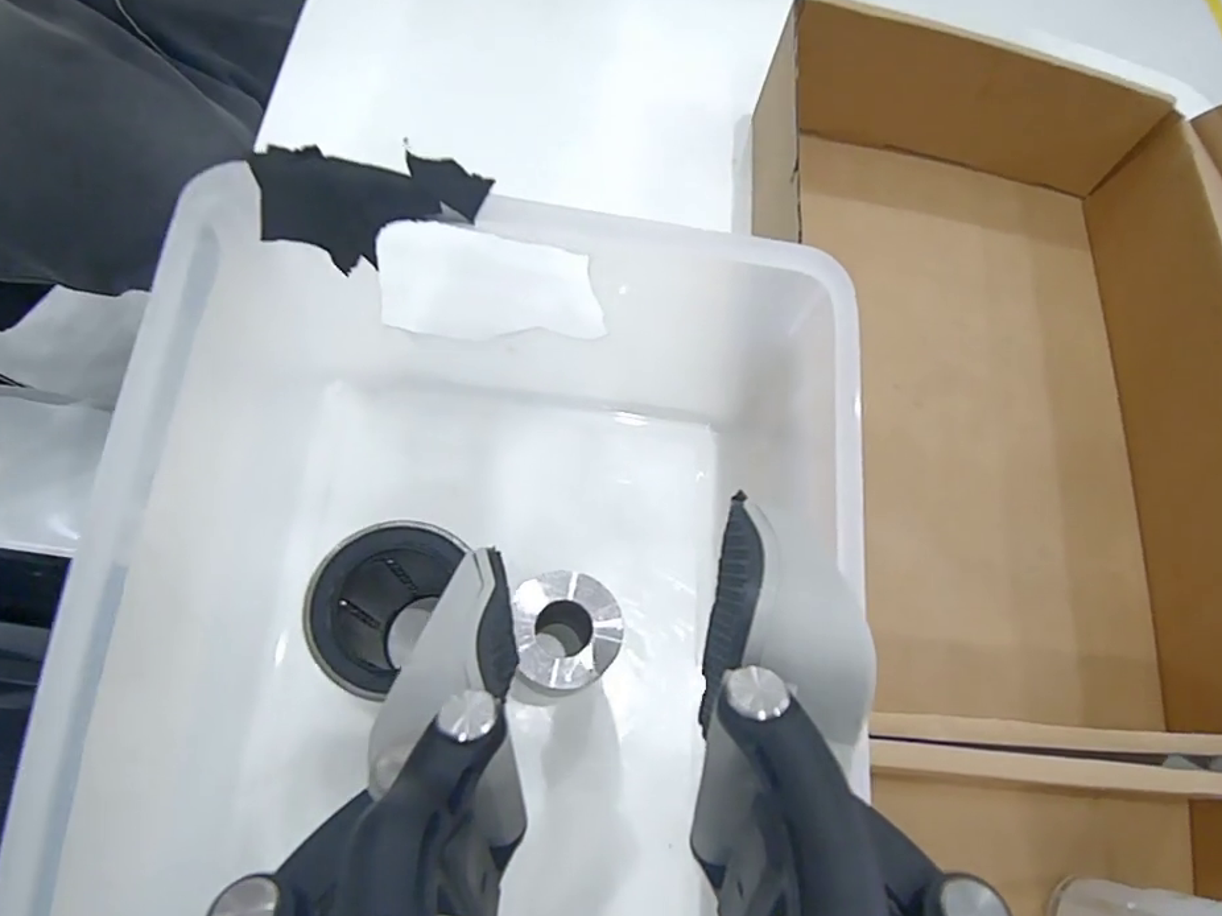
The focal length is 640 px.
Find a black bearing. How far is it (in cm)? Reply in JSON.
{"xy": [363, 606], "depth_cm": 19.3}
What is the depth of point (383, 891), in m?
0.07
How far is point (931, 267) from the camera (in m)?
0.33
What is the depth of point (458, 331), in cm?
23.4
